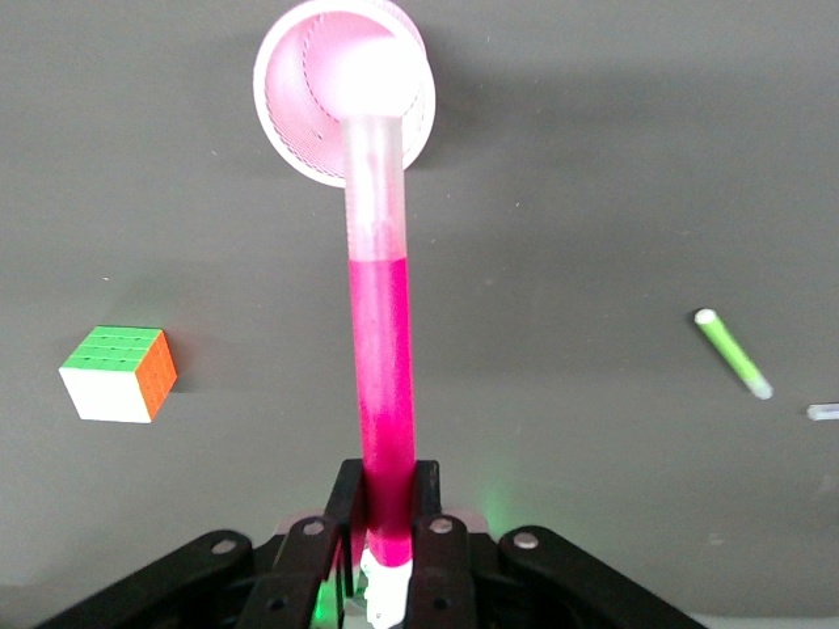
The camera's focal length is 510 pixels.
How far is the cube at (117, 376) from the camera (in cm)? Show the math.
Physical span ≈ 8.2 cm
Opposite edges: (116, 421), (119, 328)
Span in the image = √((119 - 116)² + (421 - 328)²) = 93 px
Distance from the camera = focal length × physical span / span in the image = 510 × 8.2 / 93 = 45.0 cm
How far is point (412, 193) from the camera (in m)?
0.38
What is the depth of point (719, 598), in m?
0.74
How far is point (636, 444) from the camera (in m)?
0.55
